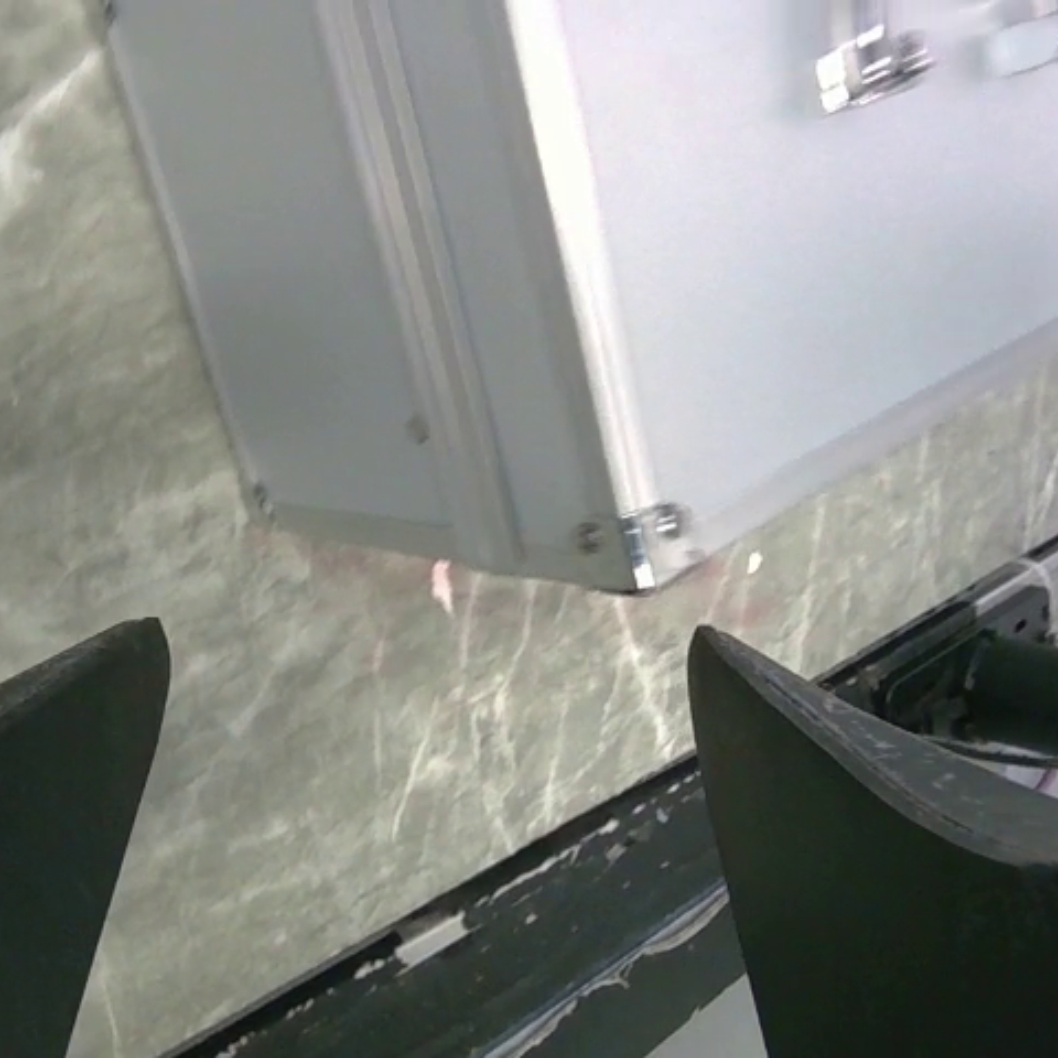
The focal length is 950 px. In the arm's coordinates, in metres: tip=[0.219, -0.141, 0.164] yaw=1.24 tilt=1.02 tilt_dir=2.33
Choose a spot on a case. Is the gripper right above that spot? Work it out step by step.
Case: pixel (618, 252)
Going straight down, the gripper lands at: (119, 578)
Gap right in the image ≈ 0.030 m
Gap up in the image ≈ 0.064 m
Image right, in the arm's axes = (cos(yaw), sin(yaw)) = (cos(1.24), sin(1.24)) = (0.325, 0.946)
Image up, in the arm's axes = (-sin(yaw), cos(yaw)) = (-0.946, 0.325)
Move = gap right · image right + gap up · image up = 0.030 · (0.325, 0.946) + 0.064 · (-0.946, 0.325) = (-0.051, 0.049) m
Target = tip + move = (0.219, -0.141) + (-0.051, 0.049) = (0.168, -0.092) m
Length of the move = √((-0.051)² + 0.049²) = 0.071 m
Lined up (within 0.02 m)? 0.071 ≥ 0.02, so no
